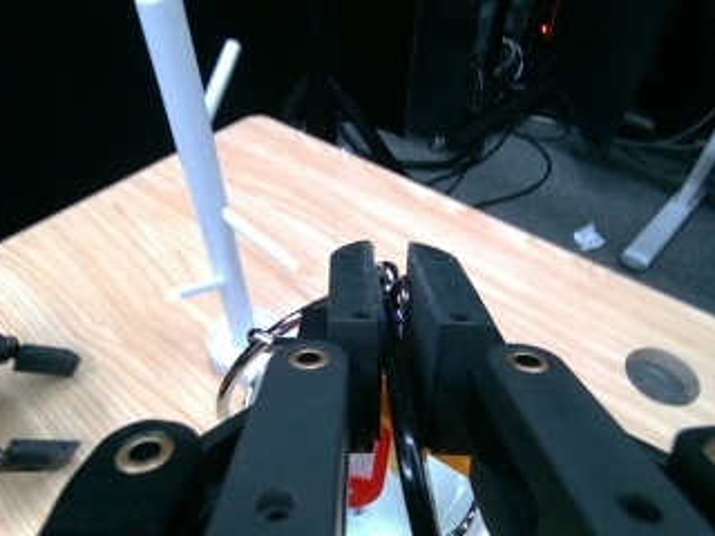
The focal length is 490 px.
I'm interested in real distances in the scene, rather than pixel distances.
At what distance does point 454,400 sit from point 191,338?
13.58 inches

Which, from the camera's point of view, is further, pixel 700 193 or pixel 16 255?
pixel 700 193

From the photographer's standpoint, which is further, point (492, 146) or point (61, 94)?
point (492, 146)

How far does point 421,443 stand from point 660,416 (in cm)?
32.8

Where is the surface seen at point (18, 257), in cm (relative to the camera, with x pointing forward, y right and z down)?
(46.1, -32.7, -1.0)

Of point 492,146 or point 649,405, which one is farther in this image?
point 492,146

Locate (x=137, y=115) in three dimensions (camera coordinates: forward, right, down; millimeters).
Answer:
(1003, -460, -320)

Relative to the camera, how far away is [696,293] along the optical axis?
1.29 meters

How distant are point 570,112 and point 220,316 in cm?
165.0

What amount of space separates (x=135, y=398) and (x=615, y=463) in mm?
363

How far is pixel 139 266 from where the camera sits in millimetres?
449

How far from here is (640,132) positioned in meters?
1.82

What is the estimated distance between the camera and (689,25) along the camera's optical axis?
5.176 feet

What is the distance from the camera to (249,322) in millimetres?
350

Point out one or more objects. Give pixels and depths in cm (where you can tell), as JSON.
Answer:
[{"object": "pole", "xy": [202, 168], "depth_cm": 25.9}, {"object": "metal key ring", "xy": [242, 362]}]

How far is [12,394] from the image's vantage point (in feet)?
1.17

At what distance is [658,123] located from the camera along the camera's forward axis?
5.907 feet

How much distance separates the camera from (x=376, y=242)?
0.47 metres
